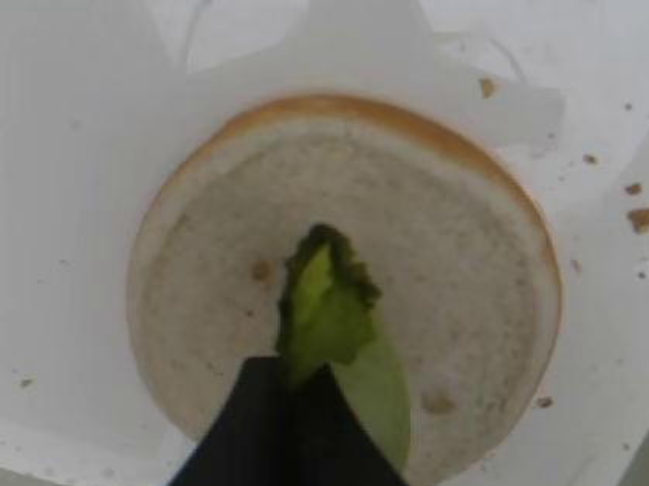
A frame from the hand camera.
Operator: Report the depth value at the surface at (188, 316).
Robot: 165mm
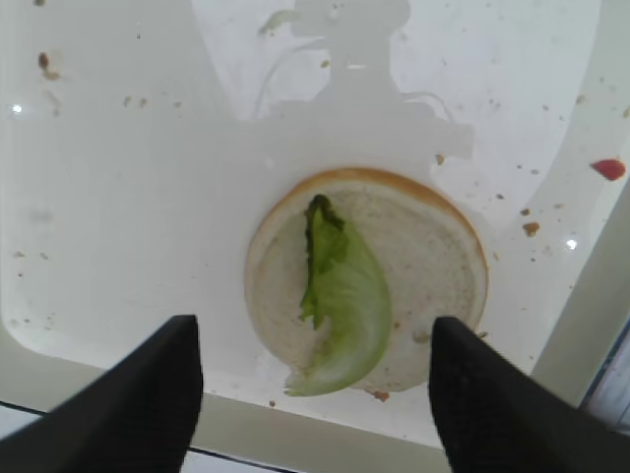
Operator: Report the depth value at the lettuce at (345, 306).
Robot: 191mm
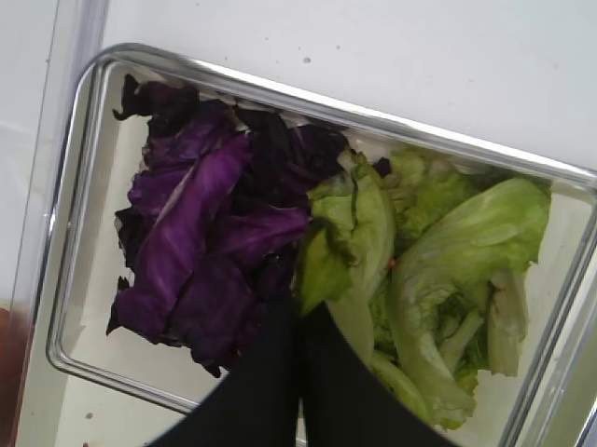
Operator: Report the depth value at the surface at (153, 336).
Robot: 206mm
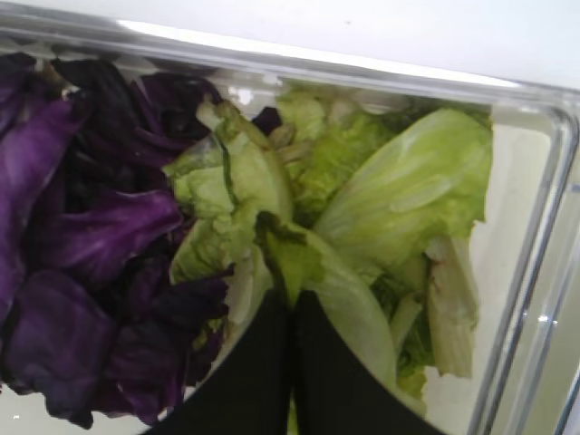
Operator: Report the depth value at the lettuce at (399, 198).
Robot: 117mm
